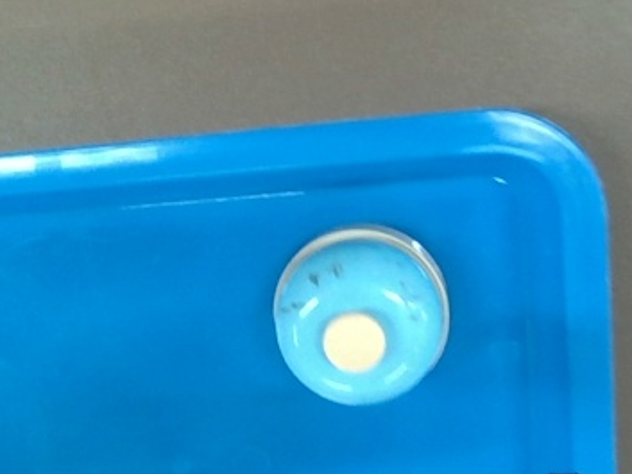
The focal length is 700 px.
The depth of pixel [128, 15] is 263 millimetres.
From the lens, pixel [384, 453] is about 272 millimetres away.
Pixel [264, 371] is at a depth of 275 millimetres.
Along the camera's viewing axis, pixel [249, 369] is 275 millimetres out.
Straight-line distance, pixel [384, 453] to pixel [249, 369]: 62 millimetres.
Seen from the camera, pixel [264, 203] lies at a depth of 263 millimetres.
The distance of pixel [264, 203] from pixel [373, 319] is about 68 millimetres.
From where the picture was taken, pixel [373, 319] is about 221 millimetres away.
